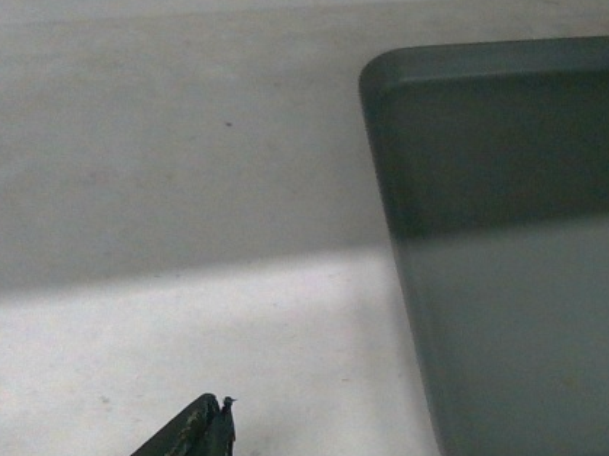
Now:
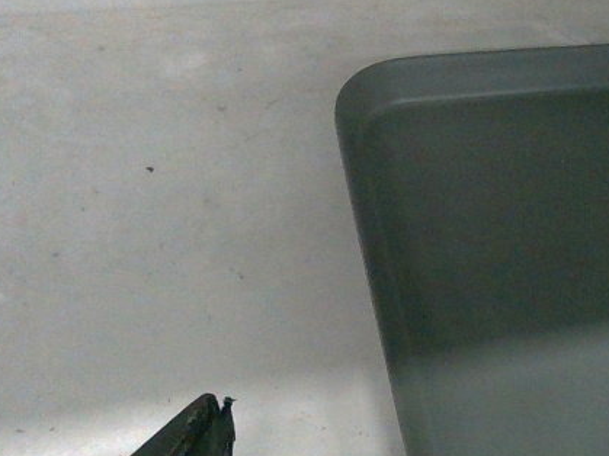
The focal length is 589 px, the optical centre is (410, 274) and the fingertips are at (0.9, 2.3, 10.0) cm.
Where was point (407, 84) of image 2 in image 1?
[411, 67]
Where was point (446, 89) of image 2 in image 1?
[440, 71]
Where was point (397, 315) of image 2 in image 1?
[400, 217]
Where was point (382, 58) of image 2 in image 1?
[393, 48]
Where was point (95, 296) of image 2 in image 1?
[198, 201]
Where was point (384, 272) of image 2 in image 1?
[392, 191]
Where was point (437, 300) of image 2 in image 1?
[428, 208]
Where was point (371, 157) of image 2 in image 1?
[384, 118]
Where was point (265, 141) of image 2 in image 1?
[308, 107]
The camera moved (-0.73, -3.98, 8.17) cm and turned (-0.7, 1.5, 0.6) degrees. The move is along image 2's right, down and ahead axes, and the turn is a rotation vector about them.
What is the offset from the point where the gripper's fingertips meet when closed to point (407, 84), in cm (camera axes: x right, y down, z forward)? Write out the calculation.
Match in image 1: (411, 67)
Lens distortion: small
Corrected for the turn = (411, 67) rotated by (0.7, -1.5, -0.6) degrees = (393, 59)
Shift in y = 59 - 84 = -25 px
Pixels from centre = 59 - 274 = -215 px
Depth = (focal length × move down - pixels from centre × move ahead) / shift = (589 × (-3.98) - (-215) × 8.17) / (-25) = (-2344.22 - (-1756.55)) / (-25) = -587.67 / (-25) = 23.5 cm
Right of the camera = (x - centre x) × depth / focal length = (407 - 410) × 23.5 / 589 = -0.1 cm
Down from the camera = (y - centre y) × depth / focal length = (84 - 274) × 23.5 / 589 = -7.6 cm
Offset = (right, down, depth) - fingertips = (-0.1, -7.6, 23.5) - (0.9, 2.3, 10.0) = (-1.0, -9.9, 13.5) cm
Between the fingers? no
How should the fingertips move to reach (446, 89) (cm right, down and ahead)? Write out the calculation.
Match in image 1: (440, 71)
Lens distortion: small
Corrected for the turn = (440, 71) rotated by (0.7, -1.5, -0.6) degrees = (422, 63)
Shift in y = 63 - 89 = -26 px
Pixels from centre = 63 - 274 = -211 px
Depth = (focal length × move down - pixels from centre × move ahead) / shift = (589 × (-3.98) - (-211) × 8.17) / (-26) = (-2344.22 - (-1723.87)) / (-26) = -620.35 / (-26) = 23.9 cm
Right of the camera = (x - centre x) × depth / focal length = (446 - 410) × 23.9 / 589 = 1.5 cm
Down from the camera = (y - centre y) × depth / focal length = (89 - 274) × 23.9 / 589 = -7.5 cm
Offset = (right, down, depth) - fingertips = (1.5, -7.5, 23.9) - (0.9, 2.3, 10.0) = (0.6, -9.8, 13.9) cm
Between the fingers? no
